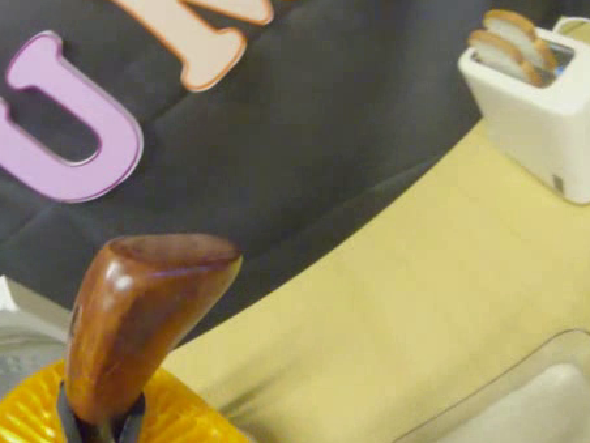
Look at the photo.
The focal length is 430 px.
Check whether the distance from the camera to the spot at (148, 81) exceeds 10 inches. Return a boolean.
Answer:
true
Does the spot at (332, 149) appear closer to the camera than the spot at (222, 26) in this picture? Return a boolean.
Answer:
false
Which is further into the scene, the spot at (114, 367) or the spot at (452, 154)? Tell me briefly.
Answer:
My answer is the spot at (452, 154).
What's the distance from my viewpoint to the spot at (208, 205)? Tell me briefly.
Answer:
About 27.4 inches from the camera.
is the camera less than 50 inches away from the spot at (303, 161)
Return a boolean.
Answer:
true
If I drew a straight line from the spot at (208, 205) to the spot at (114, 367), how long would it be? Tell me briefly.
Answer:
Somewhere around 24.7 inches.
